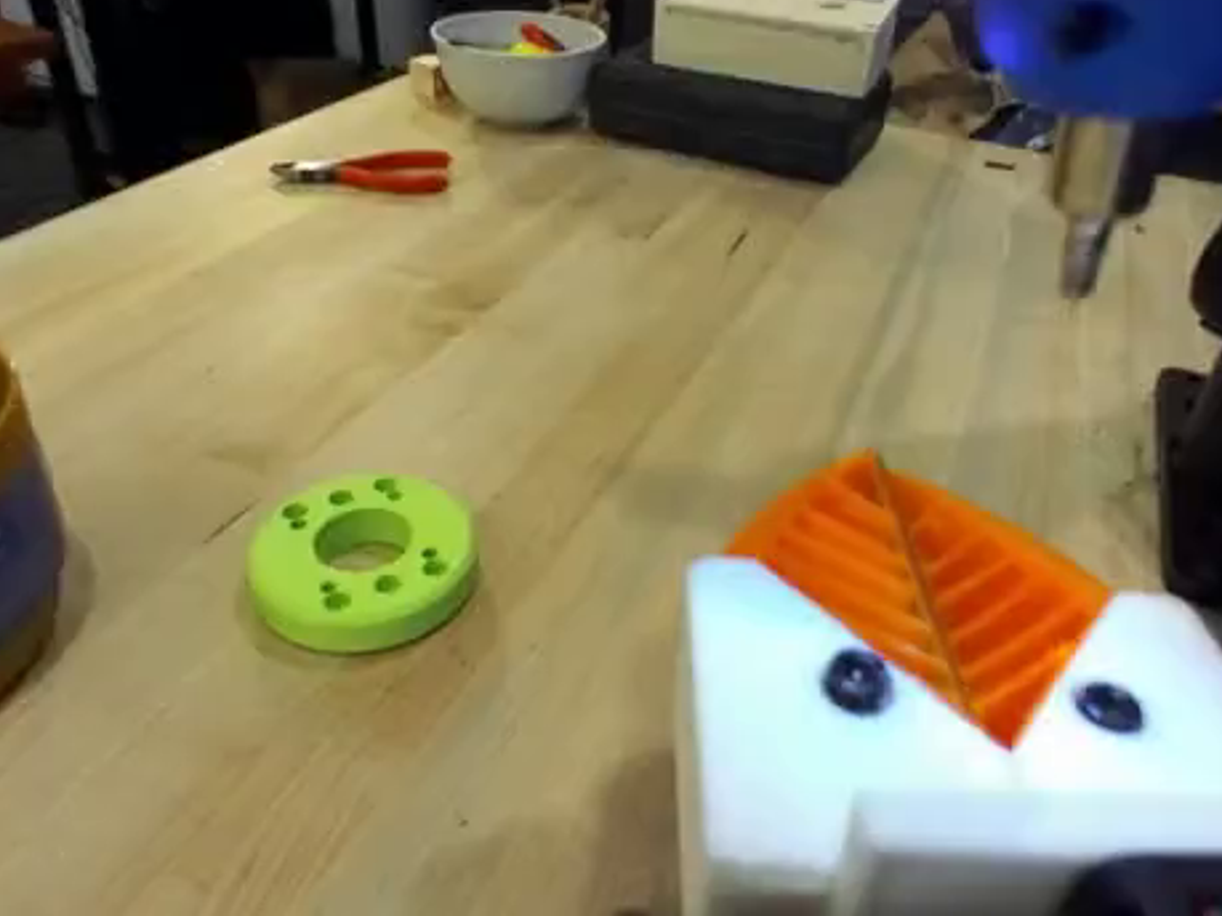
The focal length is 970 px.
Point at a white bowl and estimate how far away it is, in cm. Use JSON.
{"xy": [517, 65], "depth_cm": 79.4}
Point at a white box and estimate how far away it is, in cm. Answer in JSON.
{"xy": [781, 27], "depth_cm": 77.4}
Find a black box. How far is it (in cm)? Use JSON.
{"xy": [736, 113], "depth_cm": 79.0}
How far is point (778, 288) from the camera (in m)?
0.635
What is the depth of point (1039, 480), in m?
0.481
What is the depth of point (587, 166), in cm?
79.7
